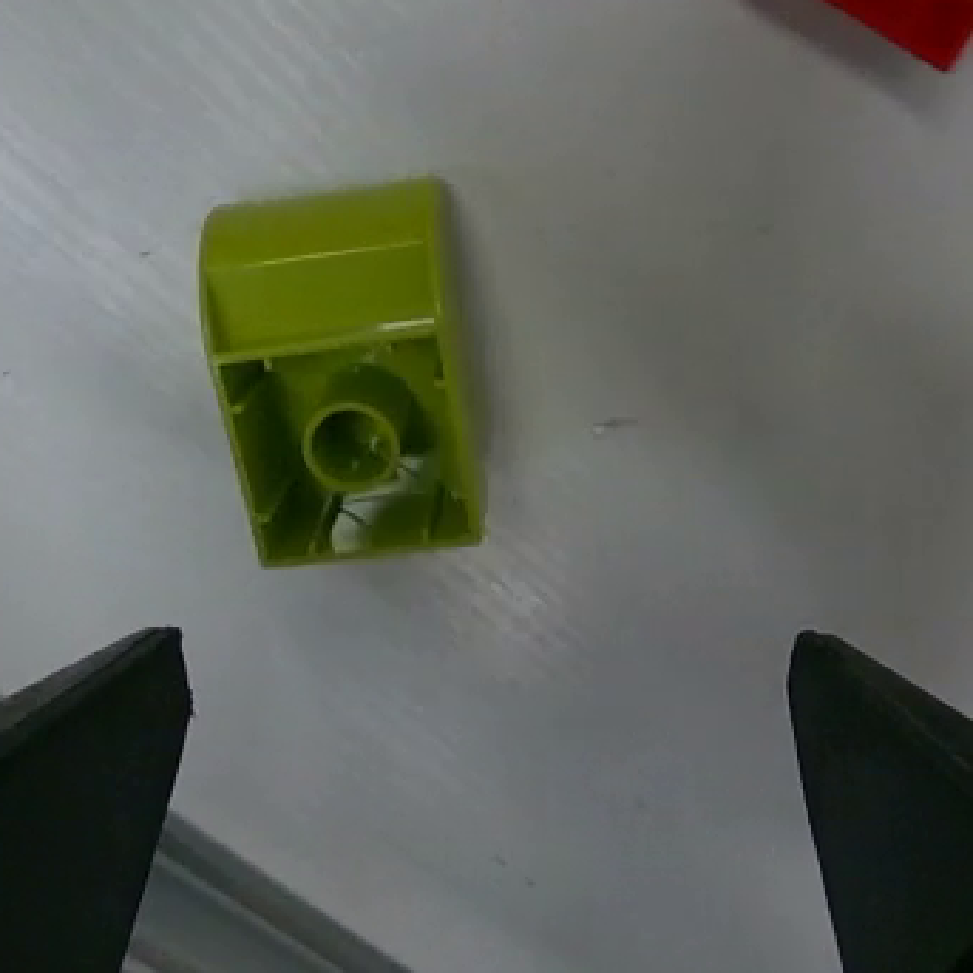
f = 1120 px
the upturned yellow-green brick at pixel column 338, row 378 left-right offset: 2.0 cm left.
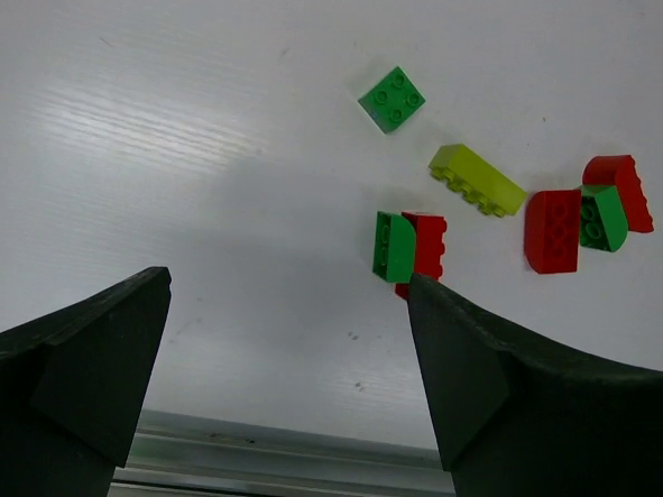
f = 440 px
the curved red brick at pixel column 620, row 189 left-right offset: 23.8 cm right.
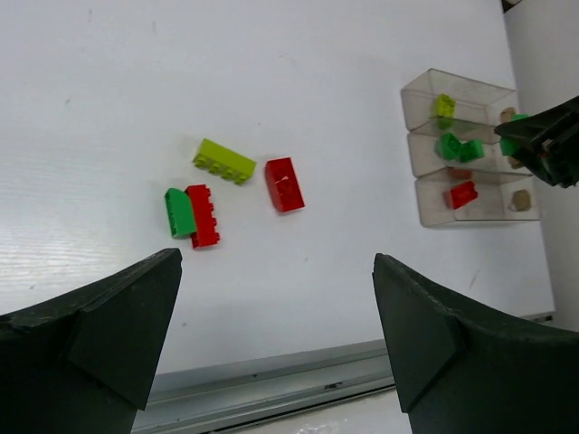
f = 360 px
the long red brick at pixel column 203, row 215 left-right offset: 8.3 cm left.
